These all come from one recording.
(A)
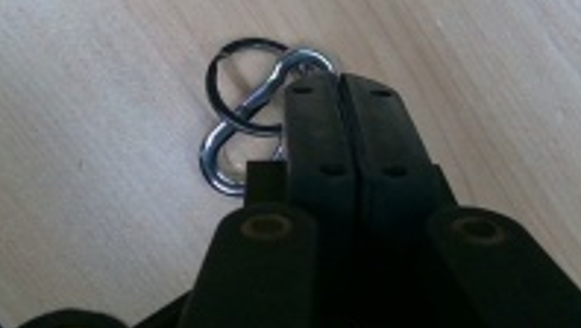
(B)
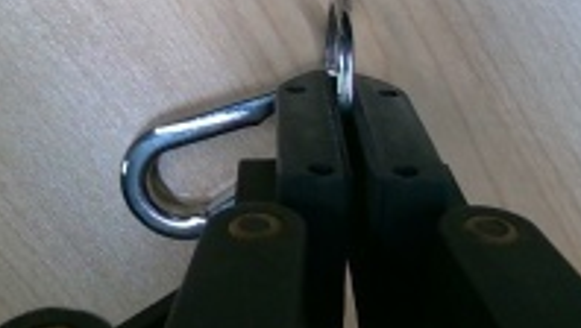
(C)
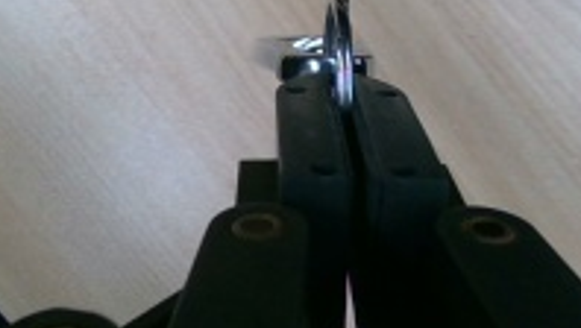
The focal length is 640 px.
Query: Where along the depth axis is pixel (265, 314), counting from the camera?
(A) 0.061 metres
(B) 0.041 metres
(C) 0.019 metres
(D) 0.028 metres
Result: A
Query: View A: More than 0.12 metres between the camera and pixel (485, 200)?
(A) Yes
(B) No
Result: A
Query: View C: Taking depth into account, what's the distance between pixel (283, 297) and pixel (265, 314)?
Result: 0.003 metres
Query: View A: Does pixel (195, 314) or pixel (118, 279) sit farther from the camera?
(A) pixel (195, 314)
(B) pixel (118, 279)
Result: B
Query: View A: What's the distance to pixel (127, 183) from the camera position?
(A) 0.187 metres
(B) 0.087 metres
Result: A
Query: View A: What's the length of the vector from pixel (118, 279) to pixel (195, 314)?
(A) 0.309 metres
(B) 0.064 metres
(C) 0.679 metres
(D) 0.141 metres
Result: D
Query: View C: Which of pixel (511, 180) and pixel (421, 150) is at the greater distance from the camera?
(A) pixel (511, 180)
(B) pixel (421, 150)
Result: A
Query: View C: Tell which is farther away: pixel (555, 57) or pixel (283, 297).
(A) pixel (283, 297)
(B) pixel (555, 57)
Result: B
